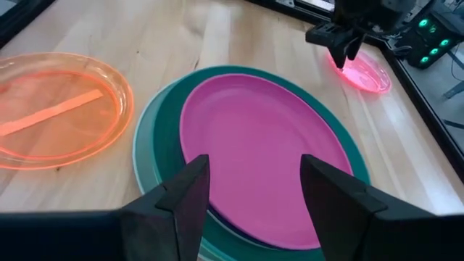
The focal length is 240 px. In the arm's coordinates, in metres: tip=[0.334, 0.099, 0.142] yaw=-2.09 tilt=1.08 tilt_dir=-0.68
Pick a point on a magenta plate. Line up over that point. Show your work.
Magenta plate: pixel (264, 148)
Where the gripper would land: (213, 229)
Offset right in the picture ≈ 0.049 m
Offset up in the picture ≈ 0.085 m
Picture right, in the arm's axes = (cos(yaw), sin(yaw)) = (cos(-2.09), sin(-2.09)) = (-0.496, -0.868)
Picture up, in the arm's axes = (-sin(yaw), cos(yaw)) = (0.868, -0.496)
Move = offset right × picture right + offset up × picture up = 0.049 × (-0.496, -0.868) + 0.085 × (0.868, -0.496) = (0.049, -0.085) m
New position = tip + move = (0.334, 0.099) + (0.049, -0.085) = (0.383, 0.014) m
Length of the move = √(0.049² + (-0.085)²) = 0.098 m
Lined up before moving (within 0.02 m)? 0.098 ≥ 0.02, so no
